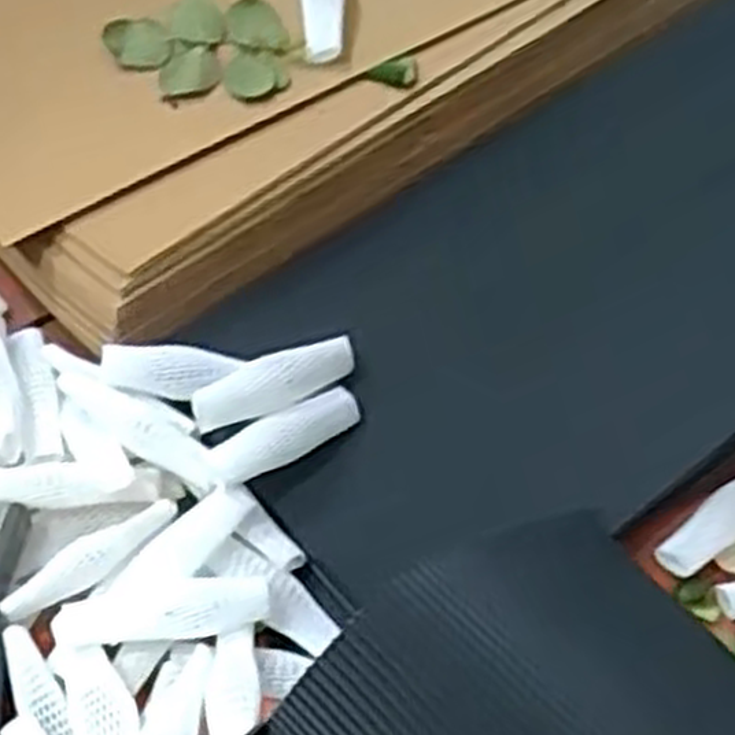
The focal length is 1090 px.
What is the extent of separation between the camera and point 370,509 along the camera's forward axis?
57.0cm

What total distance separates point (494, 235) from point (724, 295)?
15.9cm

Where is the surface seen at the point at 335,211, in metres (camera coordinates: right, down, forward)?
(-0.018, -0.080, 0.587)

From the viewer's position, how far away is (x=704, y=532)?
0.54 metres

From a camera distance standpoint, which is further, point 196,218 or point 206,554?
point 196,218

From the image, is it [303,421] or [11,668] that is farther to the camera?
[303,421]

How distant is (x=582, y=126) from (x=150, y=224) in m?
0.27

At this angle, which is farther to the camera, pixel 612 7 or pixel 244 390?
pixel 612 7

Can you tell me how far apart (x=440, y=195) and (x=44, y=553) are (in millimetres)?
294

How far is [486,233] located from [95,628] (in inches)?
12.73

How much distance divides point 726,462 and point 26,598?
35.5 cm

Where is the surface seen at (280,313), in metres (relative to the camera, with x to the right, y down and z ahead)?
(-0.047, -0.028, 0.583)

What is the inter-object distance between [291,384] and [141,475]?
3.28 inches

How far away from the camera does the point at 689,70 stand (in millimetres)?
711

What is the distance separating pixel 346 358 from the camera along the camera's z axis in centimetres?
54.4

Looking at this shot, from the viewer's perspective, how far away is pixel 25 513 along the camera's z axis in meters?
0.49

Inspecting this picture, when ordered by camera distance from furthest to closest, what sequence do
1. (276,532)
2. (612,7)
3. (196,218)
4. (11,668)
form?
(612,7) > (196,218) > (276,532) > (11,668)

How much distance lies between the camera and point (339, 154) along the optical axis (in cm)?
59.8

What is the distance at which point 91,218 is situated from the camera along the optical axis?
0.56 m

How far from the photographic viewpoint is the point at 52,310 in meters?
0.56

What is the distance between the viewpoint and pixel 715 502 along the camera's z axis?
0.55 meters

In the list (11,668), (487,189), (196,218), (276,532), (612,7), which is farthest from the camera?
(612,7)

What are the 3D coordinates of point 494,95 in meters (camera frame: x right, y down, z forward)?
(0.070, -0.152, 0.655)
